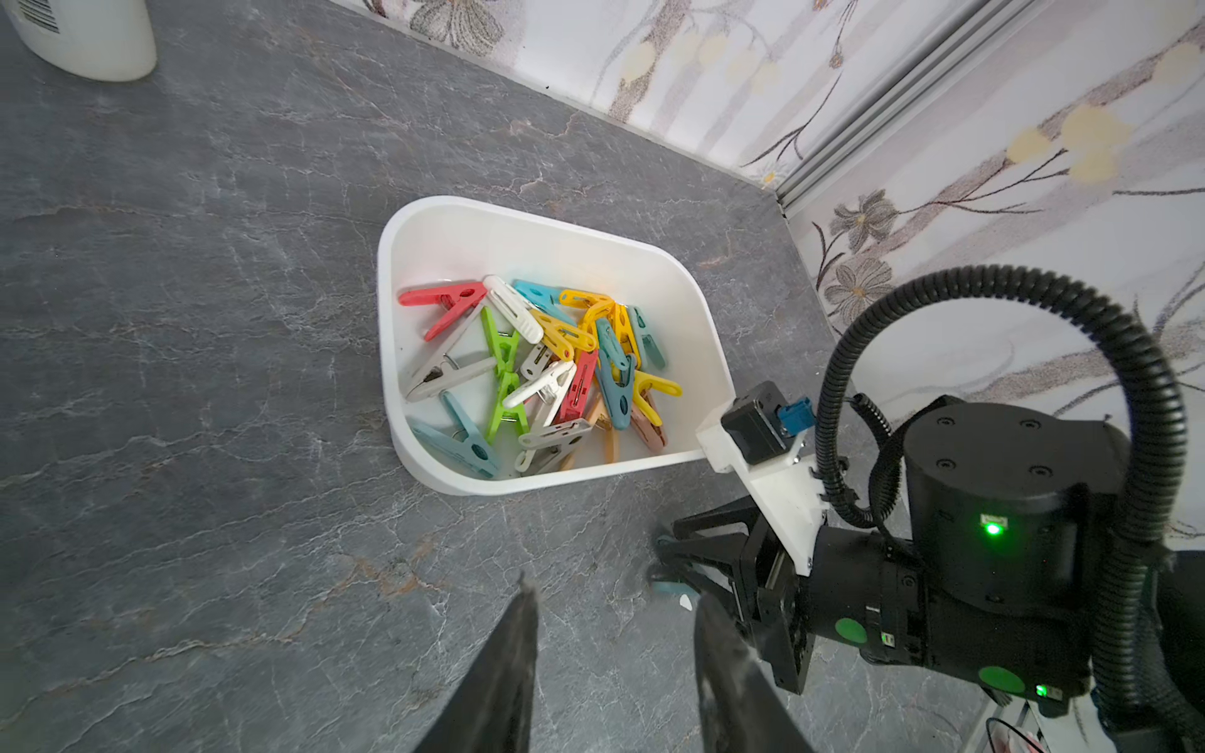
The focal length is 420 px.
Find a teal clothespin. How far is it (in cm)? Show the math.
Pixel: (650, 351)
Edge pixels: (630, 306), (659, 369)
Size in the image = √((659 − 630)² + (369 − 306)²) = 69 px
Actual size ≈ 5.8 cm
Distance from the camera = focal length × actual size / size in the image = 420 × 5.8 / 69 = 35.3 cm
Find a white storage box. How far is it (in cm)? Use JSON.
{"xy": [449, 239], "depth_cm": 26.1}
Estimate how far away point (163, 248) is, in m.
0.211
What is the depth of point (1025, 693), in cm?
16.8
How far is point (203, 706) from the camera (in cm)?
16.5
